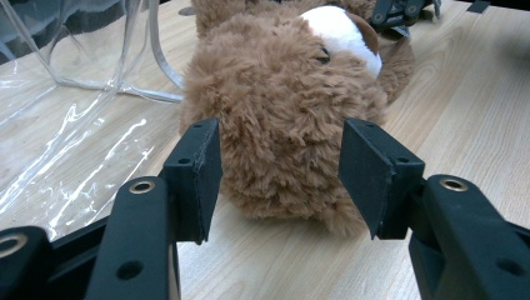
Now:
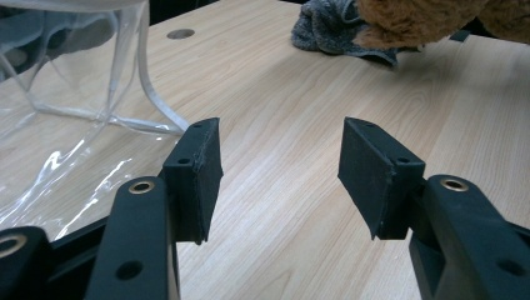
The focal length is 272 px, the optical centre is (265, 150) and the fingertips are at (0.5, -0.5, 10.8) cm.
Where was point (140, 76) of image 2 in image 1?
[153, 51]
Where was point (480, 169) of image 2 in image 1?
[487, 136]
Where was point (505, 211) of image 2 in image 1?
[508, 176]
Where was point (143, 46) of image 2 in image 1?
[154, 22]
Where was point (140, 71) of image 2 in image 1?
[153, 46]
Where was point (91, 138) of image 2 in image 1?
[107, 108]
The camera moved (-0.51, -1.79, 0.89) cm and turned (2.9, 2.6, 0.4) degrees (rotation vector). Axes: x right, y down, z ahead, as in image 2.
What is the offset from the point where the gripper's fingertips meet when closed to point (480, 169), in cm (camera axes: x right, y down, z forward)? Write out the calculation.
Same point in image 1: (487, 136)
Lens distortion: small
Without the rotation = (487, 136) rotated by (-2.9, -2.6, -0.4) degrees = (467, 149)
Disparity in y = 149 - 169 = -20 px
Pixels from centre = 149 - 150 = -1 px
Depth = (focal length * move down - pixels from centre * move ahead) / disparity = (272 * (-1.79) - (-1) * 0.89) / (-20) = (-486.88 - (-0.89)) / (-20) = -485.99 / (-20) = 24.3 cm
Right of the camera: about 19.5 cm
Down from the camera: about 1.7 cm
From the fingertips = (right, down, depth) - fingertips = (19.5, 1.7, 24.3) - (0.5, -0.5, 10.8) = (19.0, 2.2, 13.5) cm
Between the fingers? no
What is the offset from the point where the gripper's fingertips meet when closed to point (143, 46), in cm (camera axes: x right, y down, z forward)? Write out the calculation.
Same point in image 1: (154, 22)
Lens distortion: small
Without the rotation = (154, 22) rotated by (-2.9, -2.6, -0.4) degrees = (141, 37)
Disparity in y = 37 - 46 = -9 px, too small to triangulate
Depth: about 22.6 cm
Right of the camera = (x - centre x) * depth / focal length = (143 - 265) * 22.6 / 272 = -10.1 cm
Down from the camera = (y - centre y) * depth / focal length = (46 - 150) * 22.6 / 272 = -8.6 cm
From the fingertips = (right, down, depth) - fingertips = (-10.1, -8.6, 22.6) - (0.5, -0.5, 10.8) = (-10.6, -8.1, 11.8) cm
Between the fingers? no
